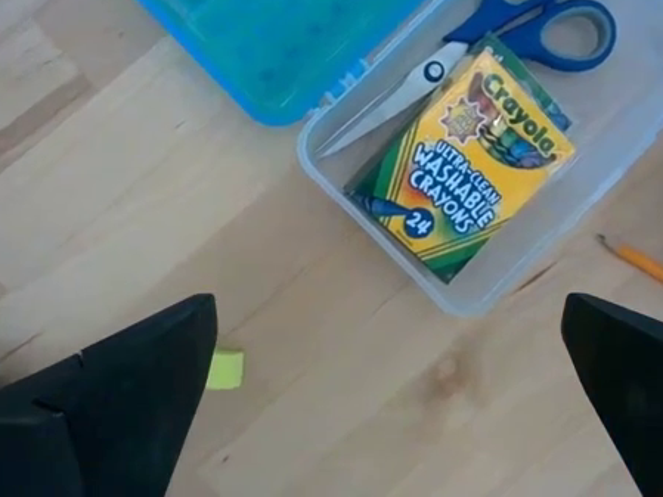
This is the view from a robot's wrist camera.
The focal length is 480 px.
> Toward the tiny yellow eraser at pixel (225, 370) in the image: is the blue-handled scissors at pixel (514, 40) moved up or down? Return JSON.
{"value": "down"}
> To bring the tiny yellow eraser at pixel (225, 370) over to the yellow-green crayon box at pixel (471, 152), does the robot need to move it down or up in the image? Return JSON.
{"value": "up"}
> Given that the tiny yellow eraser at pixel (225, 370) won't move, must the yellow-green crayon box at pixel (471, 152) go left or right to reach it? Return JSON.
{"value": "left"}
